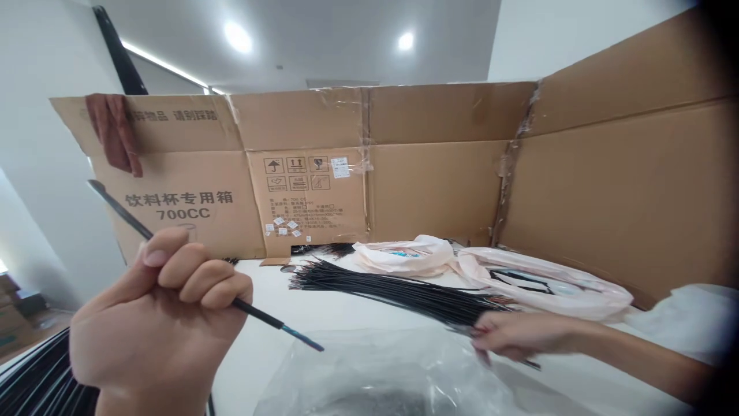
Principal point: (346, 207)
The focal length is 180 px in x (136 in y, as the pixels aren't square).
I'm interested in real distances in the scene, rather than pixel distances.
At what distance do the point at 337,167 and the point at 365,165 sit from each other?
90mm

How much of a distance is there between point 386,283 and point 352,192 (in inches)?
14.64

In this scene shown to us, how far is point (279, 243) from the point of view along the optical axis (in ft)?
2.219

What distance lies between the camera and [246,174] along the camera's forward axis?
1.994 ft

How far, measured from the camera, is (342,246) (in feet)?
2.459

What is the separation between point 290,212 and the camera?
64.4 cm

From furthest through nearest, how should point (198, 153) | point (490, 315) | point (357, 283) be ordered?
point (198, 153) > point (357, 283) > point (490, 315)

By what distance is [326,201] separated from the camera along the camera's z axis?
0.631 metres

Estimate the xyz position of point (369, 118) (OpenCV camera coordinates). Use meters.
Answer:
(0.068, -0.353, 0.545)

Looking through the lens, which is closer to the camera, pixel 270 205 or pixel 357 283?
pixel 357 283

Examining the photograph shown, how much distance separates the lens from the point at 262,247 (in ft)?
2.223

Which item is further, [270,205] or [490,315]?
[270,205]

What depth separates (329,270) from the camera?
54.3 cm

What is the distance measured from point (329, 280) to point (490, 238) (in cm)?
67.2

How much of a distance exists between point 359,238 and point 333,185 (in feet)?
0.875

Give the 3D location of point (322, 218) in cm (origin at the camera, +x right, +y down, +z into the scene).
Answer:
(-8.5, 4.6, 65.1)

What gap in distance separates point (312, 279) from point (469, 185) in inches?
26.46

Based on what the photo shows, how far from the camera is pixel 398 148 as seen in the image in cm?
60.2

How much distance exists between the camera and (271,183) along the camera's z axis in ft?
2.012

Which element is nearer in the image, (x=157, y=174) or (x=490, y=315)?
(x=490, y=315)

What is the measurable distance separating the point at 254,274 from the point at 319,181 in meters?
0.441

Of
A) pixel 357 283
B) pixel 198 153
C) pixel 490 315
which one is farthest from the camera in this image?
pixel 198 153

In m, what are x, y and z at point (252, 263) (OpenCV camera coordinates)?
(-0.330, 0.257, 0.644)
